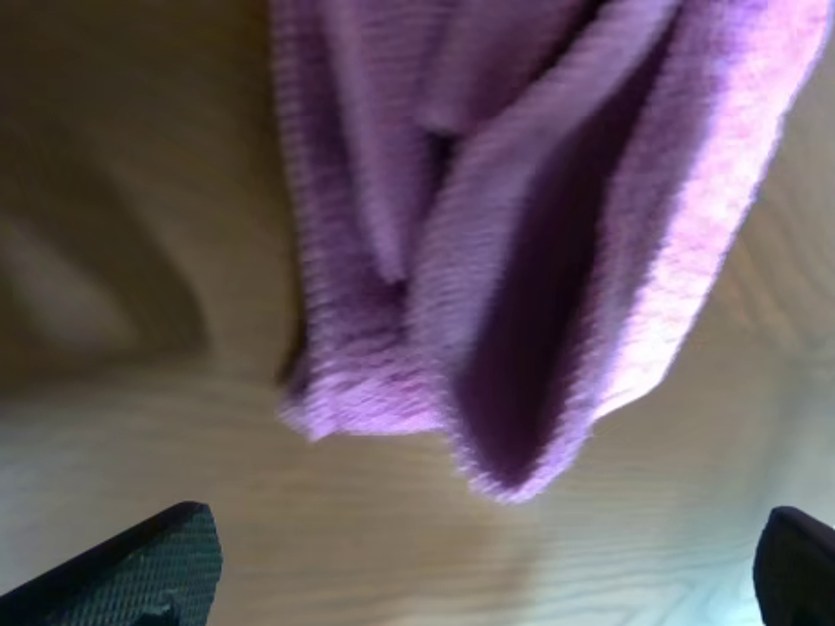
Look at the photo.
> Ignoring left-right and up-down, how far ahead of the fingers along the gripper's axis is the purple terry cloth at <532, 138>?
33 mm along the approach axis.
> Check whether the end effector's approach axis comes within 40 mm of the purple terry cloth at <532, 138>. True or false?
false
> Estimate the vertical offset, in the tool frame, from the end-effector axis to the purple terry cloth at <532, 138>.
Go 57 mm up.
